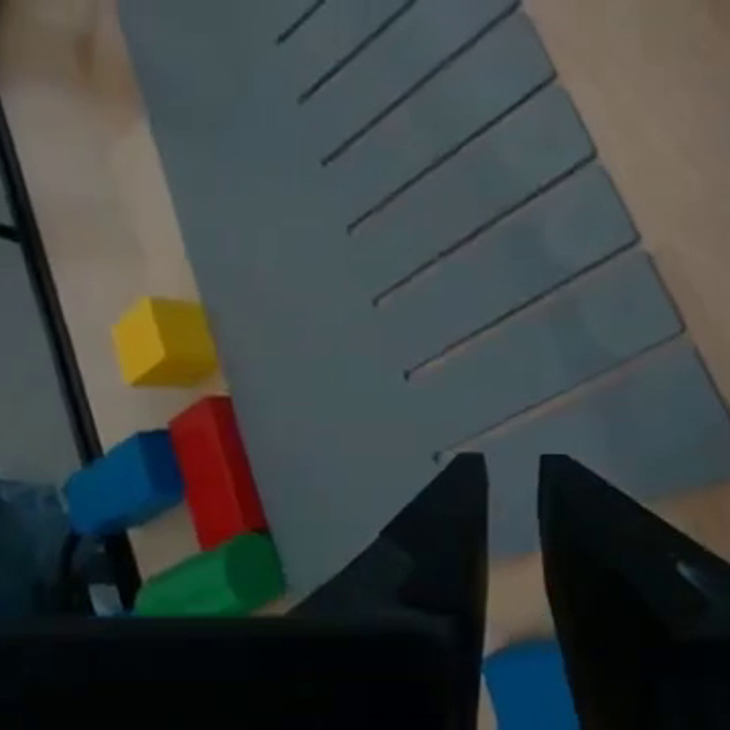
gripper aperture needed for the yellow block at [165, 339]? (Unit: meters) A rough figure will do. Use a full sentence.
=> Side to side, the width of the yellow block at [165, 339] is about 0.04m.
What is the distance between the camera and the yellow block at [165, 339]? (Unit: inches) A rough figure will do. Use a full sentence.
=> The distance from the camera to the yellow block at [165, 339] is 11in.
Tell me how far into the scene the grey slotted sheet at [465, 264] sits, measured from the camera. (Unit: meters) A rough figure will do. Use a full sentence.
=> The grey slotted sheet at [465, 264] is at a depth of 0.23m.
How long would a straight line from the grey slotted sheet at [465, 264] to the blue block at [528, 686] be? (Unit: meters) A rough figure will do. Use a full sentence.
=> The 3D distance between the grey slotted sheet at [465, 264] and the blue block at [528, 686] comes to 0.14m.
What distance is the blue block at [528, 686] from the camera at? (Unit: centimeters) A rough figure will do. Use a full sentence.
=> The camera is separated from the blue block at [528, 686] by 21cm.
